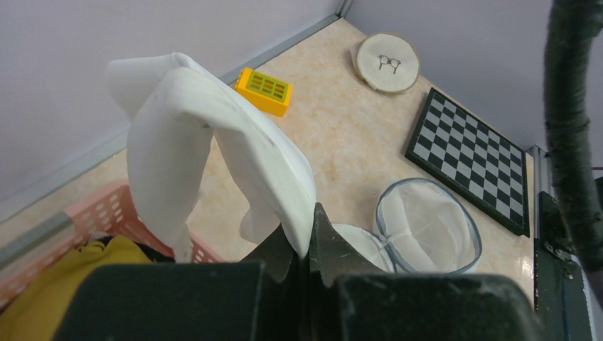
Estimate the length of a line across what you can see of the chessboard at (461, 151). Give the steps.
Real span ≈ 31.4 cm
Edges: (418, 121), (527, 197)
Span in pixels = √((527 − 418)² + (197 − 121)²) = 133 px
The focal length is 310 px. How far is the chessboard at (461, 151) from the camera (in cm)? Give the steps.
Depth = focal length × real span ÷ span in pixels = 310 × 31.4 ÷ 133 = 73.2 cm
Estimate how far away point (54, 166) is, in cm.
38.2
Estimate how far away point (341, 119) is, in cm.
65.3
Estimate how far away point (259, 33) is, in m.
0.623
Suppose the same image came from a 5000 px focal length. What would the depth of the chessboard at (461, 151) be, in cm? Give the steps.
Depth = focal length × real span ÷ span in pixels = 5000 × 31.4 ÷ 133 = 1180.5 cm
